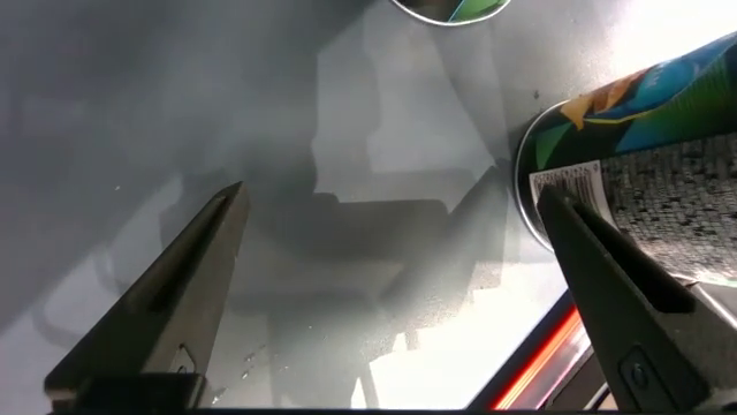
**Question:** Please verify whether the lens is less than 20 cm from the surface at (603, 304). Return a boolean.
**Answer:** True

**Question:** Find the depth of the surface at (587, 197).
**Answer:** 11.4 cm.

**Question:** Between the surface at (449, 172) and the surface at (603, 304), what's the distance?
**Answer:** 7.1 cm.

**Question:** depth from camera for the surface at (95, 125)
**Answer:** 12.9 cm.

